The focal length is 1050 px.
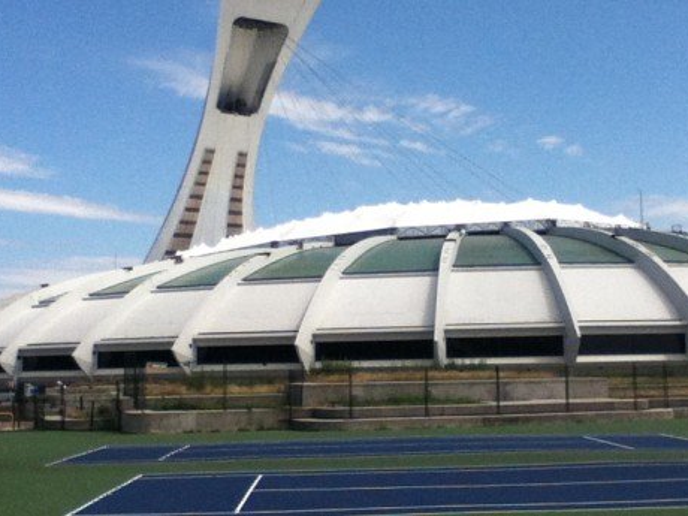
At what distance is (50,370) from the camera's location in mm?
50469

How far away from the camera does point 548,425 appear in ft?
101

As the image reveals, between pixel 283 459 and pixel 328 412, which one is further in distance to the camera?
pixel 328 412

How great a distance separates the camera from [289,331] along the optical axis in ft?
148

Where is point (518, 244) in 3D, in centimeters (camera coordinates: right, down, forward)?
(858, -66, 5149)

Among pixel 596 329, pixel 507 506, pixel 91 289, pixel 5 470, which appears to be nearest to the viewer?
pixel 507 506

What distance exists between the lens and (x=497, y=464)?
2071 centimetres

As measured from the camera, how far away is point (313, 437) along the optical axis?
1142 inches

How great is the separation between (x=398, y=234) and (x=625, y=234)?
12.0 m

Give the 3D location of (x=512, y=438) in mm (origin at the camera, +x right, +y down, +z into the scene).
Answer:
(4307, 4635, 26763)

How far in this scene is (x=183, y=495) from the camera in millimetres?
17222

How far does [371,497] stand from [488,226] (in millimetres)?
40041

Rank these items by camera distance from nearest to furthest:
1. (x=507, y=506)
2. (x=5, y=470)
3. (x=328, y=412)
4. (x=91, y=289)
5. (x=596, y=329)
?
(x=507, y=506) → (x=5, y=470) → (x=328, y=412) → (x=596, y=329) → (x=91, y=289)

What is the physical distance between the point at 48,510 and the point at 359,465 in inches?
285

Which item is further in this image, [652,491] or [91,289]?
[91,289]

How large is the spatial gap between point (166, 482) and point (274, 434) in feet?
38.3

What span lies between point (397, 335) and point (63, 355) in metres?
16.4

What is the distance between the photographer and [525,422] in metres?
31.3

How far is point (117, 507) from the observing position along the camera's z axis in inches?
627

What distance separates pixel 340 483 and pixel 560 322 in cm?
2688

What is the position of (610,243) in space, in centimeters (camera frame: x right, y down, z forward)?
(1300, -73, 5069)

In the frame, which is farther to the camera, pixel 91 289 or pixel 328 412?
pixel 91 289

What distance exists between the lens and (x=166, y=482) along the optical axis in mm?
19190
